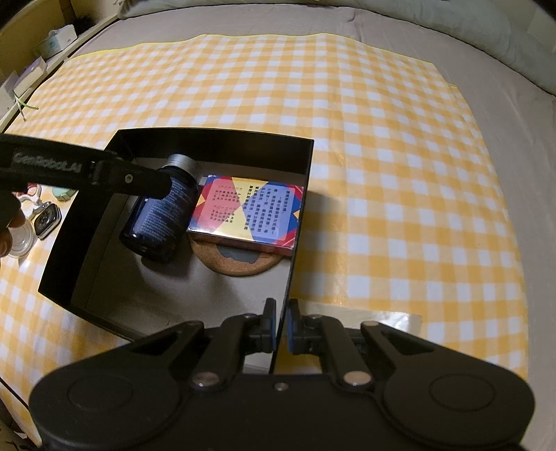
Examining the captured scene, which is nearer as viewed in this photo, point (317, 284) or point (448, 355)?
point (448, 355)

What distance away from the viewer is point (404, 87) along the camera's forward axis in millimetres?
349

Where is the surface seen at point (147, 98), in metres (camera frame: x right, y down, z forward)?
(-0.226, -0.236, 0.338)

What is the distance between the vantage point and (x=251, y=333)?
92 mm

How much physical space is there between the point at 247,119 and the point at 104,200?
0.197m

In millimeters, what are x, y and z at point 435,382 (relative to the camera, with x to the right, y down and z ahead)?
(36, 33, 47)

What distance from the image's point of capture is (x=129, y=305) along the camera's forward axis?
20.4cm

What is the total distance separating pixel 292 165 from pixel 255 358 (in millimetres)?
168

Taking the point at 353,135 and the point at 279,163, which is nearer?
the point at 279,163

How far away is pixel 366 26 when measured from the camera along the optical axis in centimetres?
47.8

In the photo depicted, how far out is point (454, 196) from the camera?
10.23 inches

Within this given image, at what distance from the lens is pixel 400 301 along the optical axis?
0.691 ft

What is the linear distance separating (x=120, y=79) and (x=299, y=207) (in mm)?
475

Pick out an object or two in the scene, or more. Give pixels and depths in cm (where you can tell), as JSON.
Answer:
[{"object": "bottle", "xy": [160, 214], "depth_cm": 19.0}, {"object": "box", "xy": [214, 134], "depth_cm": 21.1}, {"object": "cork coaster", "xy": [239, 265], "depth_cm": 21.5}, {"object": "smartwatch", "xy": [47, 221]}]

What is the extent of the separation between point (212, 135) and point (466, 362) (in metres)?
0.234

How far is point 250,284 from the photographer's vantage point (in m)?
0.215

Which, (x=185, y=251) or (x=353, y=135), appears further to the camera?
(x=353, y=135)

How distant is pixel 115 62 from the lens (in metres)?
0.394
